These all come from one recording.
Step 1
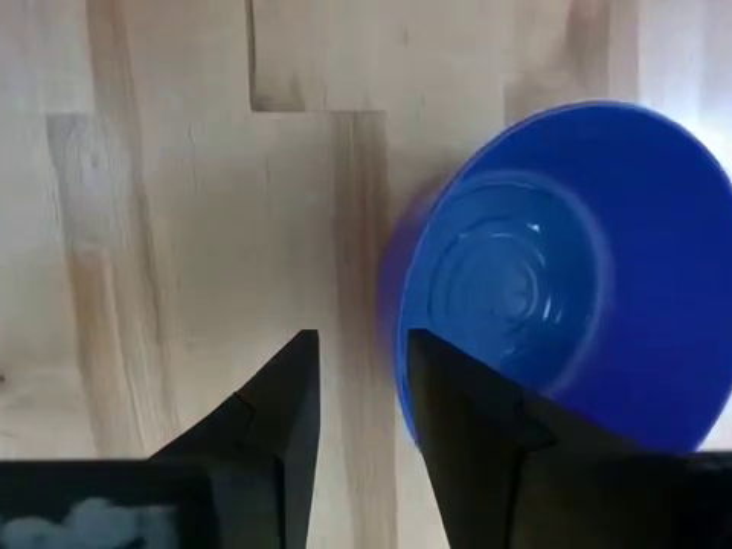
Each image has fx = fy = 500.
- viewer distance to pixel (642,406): 6.5 in
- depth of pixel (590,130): 5.7 in
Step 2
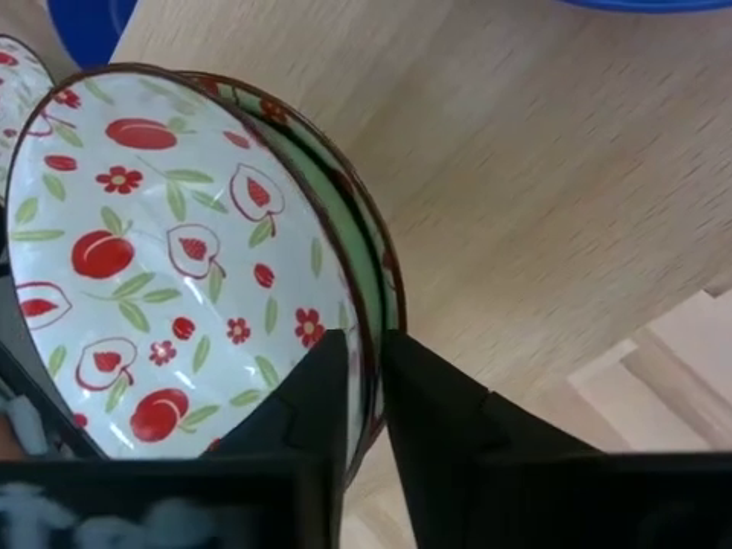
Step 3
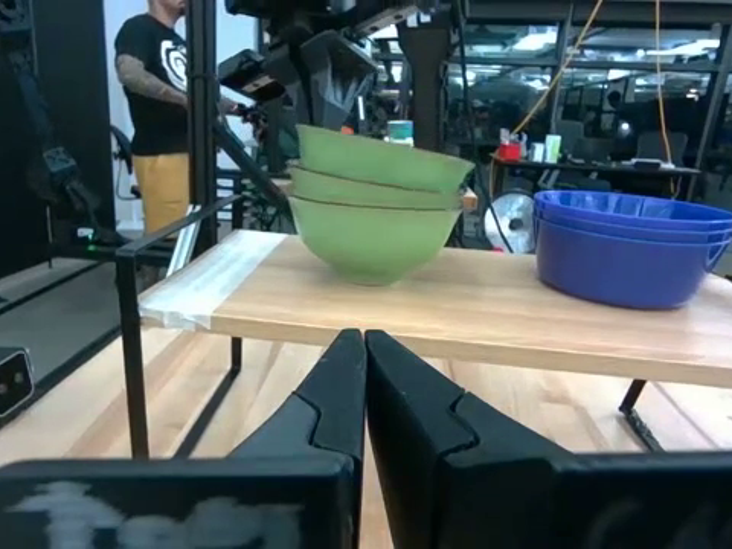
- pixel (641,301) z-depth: 12.3 in
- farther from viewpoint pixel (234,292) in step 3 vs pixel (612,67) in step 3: pixel (612,67) in step 3
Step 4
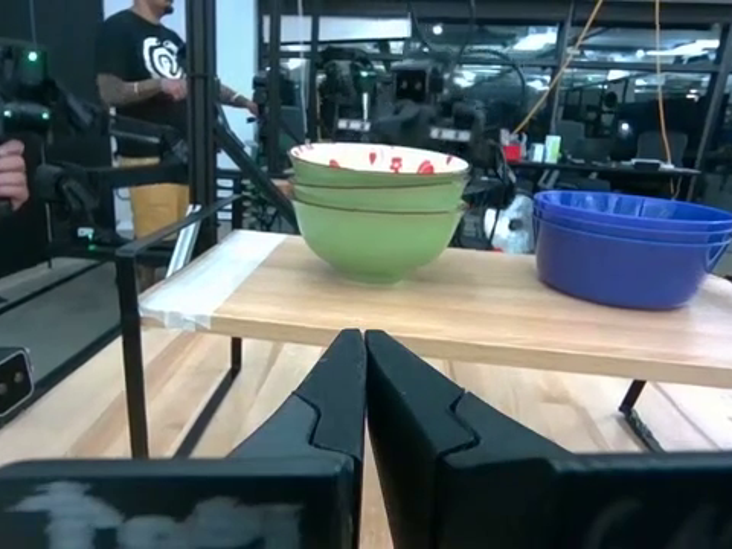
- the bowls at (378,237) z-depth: 11.4 in
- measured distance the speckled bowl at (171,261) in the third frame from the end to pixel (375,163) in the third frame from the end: 3.0 in
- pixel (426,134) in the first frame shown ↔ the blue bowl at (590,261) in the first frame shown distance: 2.8 in
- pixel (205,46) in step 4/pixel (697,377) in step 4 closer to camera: pixel (697,377) in step 4
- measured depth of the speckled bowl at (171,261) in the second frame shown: 6.0 in
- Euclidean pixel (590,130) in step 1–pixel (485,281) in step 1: 2.2 in
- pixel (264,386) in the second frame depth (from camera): 5.8 in
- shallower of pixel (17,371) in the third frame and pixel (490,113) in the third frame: pixel (17,371) in the third frame
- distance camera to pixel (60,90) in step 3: 88.7 in
